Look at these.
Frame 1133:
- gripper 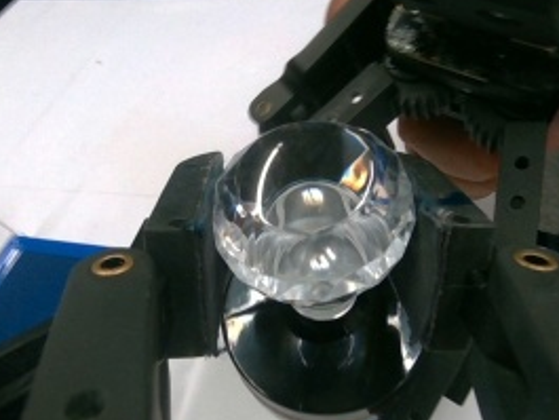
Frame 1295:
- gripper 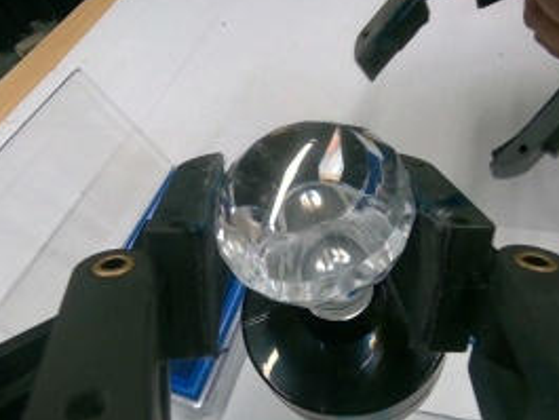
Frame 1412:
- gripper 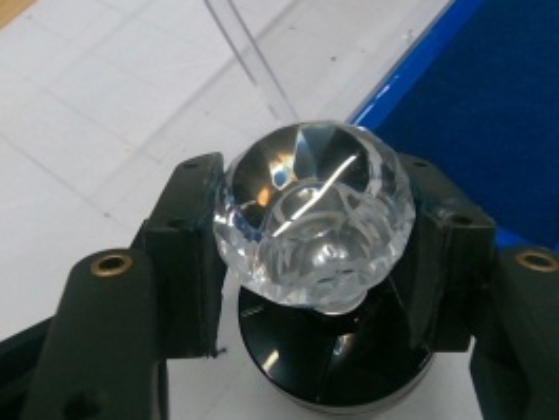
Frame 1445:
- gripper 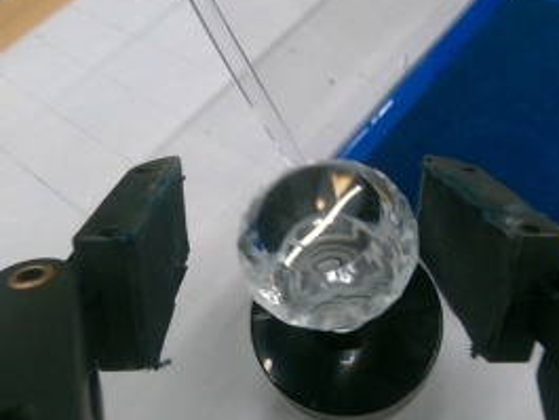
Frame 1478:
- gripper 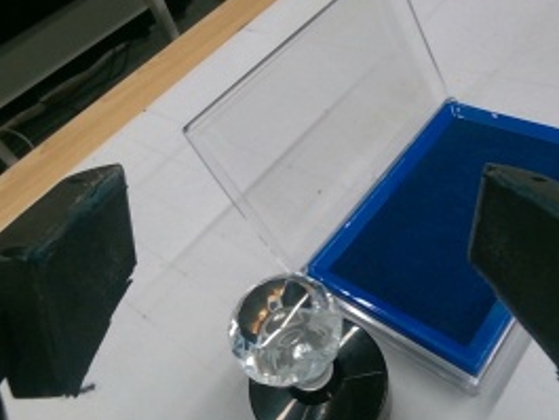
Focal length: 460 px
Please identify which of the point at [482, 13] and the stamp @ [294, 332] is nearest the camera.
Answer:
the stamp @ [294, 332]
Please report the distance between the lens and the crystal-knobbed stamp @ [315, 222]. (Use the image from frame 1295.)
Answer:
2.9 inches
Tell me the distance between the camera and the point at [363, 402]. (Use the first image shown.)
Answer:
3.6 inches
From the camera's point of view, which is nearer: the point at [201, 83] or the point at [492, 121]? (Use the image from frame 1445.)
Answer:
the point at [492, 121]
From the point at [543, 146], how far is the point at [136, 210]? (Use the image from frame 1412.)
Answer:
5.8 inches
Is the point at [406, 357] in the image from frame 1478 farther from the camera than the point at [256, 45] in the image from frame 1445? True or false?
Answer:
false
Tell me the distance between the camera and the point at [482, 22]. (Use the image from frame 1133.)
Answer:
4.2 inches
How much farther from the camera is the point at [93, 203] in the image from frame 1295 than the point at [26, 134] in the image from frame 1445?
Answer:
1.8 inches
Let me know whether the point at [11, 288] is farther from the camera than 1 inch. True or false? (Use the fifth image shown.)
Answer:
true
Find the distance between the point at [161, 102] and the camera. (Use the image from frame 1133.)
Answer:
13.9 inches
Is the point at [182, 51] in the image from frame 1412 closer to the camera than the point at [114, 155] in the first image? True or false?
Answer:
true
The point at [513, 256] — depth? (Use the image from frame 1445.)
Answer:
2.9 inches
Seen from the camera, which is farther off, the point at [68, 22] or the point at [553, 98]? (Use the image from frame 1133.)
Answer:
the point at [68, 22]
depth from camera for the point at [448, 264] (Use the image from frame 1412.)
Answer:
3.0 inches
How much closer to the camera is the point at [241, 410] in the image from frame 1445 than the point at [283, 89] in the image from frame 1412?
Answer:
2.4 inches
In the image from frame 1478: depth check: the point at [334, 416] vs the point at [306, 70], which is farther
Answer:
the point at [306, 70]
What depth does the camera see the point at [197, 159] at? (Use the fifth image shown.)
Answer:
12.2 inches
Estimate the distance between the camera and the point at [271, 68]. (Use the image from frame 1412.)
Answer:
8.1 inches
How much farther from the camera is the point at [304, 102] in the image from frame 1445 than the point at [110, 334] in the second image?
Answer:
5.6 inches
